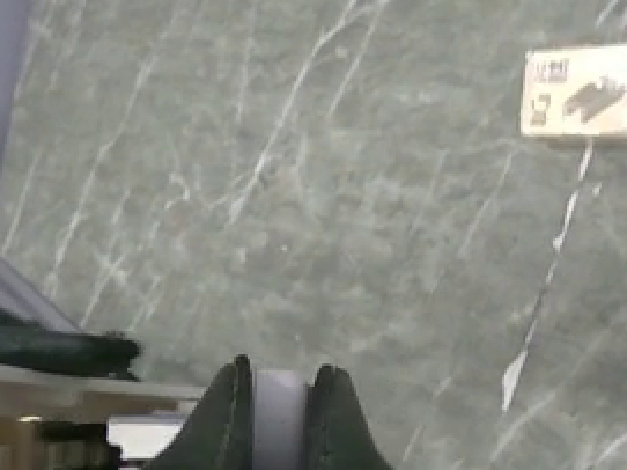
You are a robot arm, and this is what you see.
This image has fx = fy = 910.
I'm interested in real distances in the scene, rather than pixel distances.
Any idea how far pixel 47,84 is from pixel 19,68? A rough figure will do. Approximately 0.05 metres.
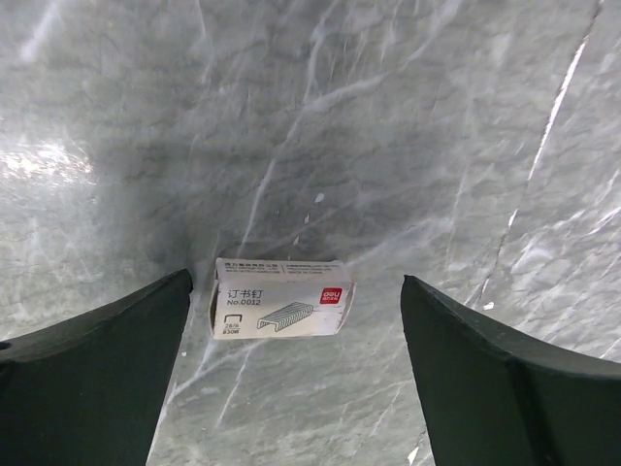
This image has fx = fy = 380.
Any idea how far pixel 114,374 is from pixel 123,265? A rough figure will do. Approximately 0.06 metres.
